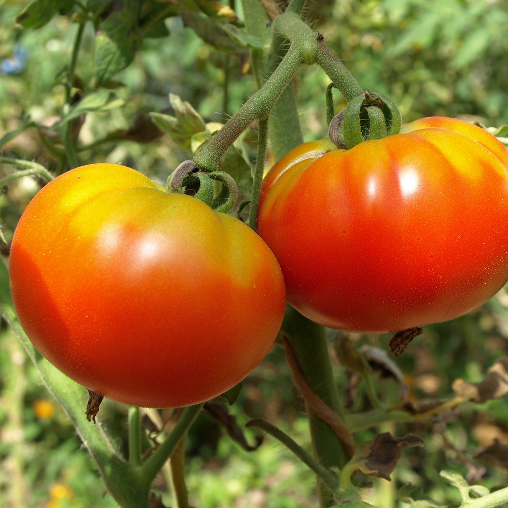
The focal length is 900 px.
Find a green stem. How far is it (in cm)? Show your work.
Pixel: (67, 101)
Edge pixels: (69, 165), (80, 24)
Apparent size = √((80 - 69)² + (165 - 24)²) = 141 px
Real size ≈ 6.0 cm
Depth = focal length · real size / apparent size = 900 · 6.0 / 141 = 38.3 cm
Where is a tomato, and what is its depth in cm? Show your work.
Pixel: (142, 288)
Edge pixels: (18, 229), (270, 347)
Apparent size = √((270 - 18)² + (347 - 229)²) = 278 px
Real size ≈ 7.5 cm
Depth = focal length · real size / apparent size = 900 · 7.5 / 278 = 24.3 cm
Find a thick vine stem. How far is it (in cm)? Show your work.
Pixel: (250, 111)
Edge pixels: (200, 167), (300, 52)
Apparent size = √((300 - 200)² + (167 - 52)²) = 152 px
Real size ≈ 4.4 cm
Depth = focal length · real size / apparent size = 900 · 4.4 / 152 = 26.1 cm
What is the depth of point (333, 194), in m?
0.256
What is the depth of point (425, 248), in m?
0.249
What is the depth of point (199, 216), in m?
0.244
